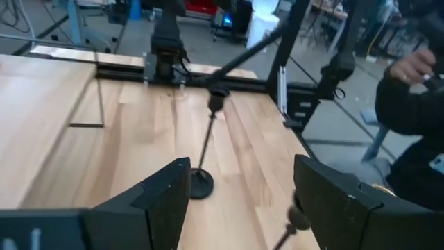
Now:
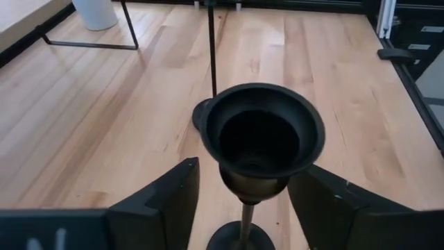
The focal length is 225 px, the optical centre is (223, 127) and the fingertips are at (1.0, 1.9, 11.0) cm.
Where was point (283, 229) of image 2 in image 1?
out of view
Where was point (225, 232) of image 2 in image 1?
out of view
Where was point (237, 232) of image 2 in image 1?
out of view
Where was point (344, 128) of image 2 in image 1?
[280, 180]
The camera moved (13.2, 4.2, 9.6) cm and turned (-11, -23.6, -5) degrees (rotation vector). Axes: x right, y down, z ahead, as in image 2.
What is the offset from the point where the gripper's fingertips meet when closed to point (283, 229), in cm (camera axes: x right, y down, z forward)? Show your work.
Match in image 1: out of view, so can't triangulate
Estimated depth ~ 23.4 cm
Right of the camera = (x - centre x) * depth / focal length = (283 - 223) * 23.4 / 225 = 6.2 cm
Down from the camera = (y - centre y) * depth / focal length = (229 - 127) * 23.4 / 225 = 10.6 cm
From the fingertips = (right, down, depth) - fingertips = (6.2, 10.6, 23.4) - (1.0, 1.9, 11.0) = (5.2, 8.7, 12.4) cm
Between the fingers? no
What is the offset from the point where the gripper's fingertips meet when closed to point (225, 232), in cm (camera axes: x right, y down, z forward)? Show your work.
Match in image 1: out of view, so can't triangulate
Estimated depth ~ 22.6 cm
Right of the camera = (x - centre x) * depth / focal length = (225 - 223) * 22.6 / 225 = 0.2 cm
Down from the camera = (y - centre y) * depth / focal length = (232 - 127) * 22.6 / 225 = 10.5 cm
From the fingertips = (right, down, depth) - fingertips = (0.2, 10.5, 22.6) - (1.0, 1.9, 11.0) = (-0.8, 8.6, 11.6) cm
Between the fingers? no
